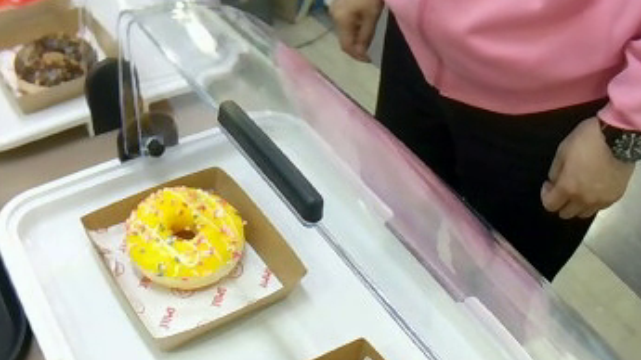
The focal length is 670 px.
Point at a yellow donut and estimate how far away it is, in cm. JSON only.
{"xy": [184, 234], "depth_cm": 53.4}
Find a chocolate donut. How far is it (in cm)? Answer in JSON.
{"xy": [52, 60], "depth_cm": 69.0}
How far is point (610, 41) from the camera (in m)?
0.559
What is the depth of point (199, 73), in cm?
47.2
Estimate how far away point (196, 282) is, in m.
0.504
